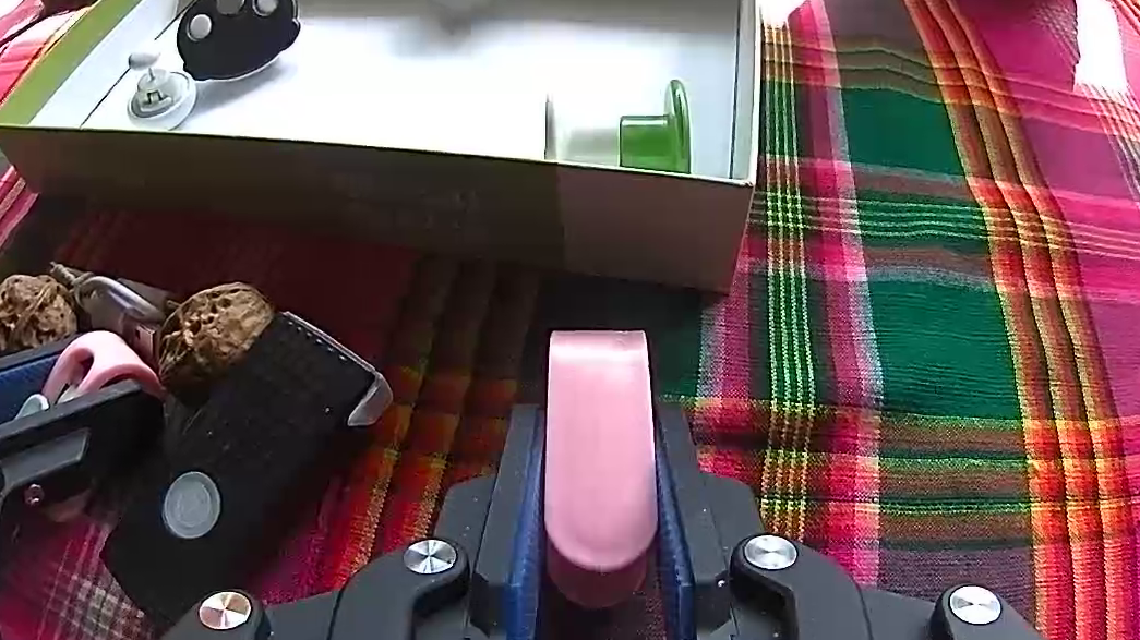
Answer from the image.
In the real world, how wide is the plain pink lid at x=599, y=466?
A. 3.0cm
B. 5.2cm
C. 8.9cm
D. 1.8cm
D. 1.8cm
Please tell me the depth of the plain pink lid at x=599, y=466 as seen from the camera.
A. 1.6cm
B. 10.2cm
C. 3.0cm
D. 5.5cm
B. 10.2cm
